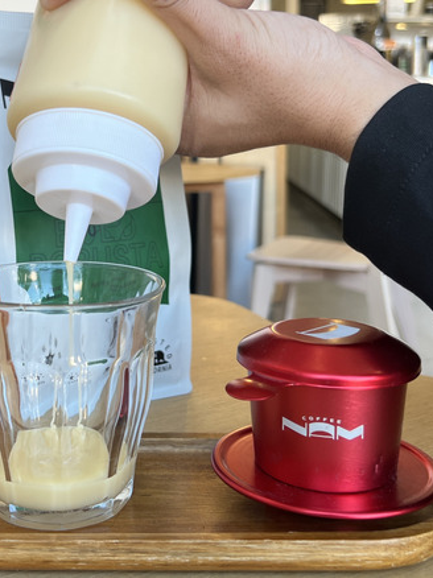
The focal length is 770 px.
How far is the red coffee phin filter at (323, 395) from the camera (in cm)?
38.0
